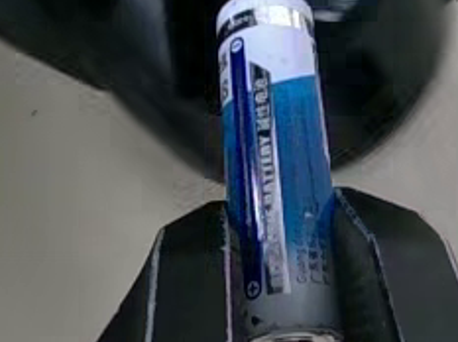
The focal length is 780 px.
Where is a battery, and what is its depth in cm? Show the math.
Position in the image: (274, 160)
Endpoints: (225, 175), (328, 167)
Size in the image = √((328 - 225)² + (175 - 167)²) = 103 px
Real size ≈ 1.3 cm
Depth = focal length × real size / size in the image = 780 × 1.3 / 103 = 9.8 cm
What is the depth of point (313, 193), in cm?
9.4
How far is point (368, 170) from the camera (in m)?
0.133
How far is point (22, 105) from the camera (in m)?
0.149
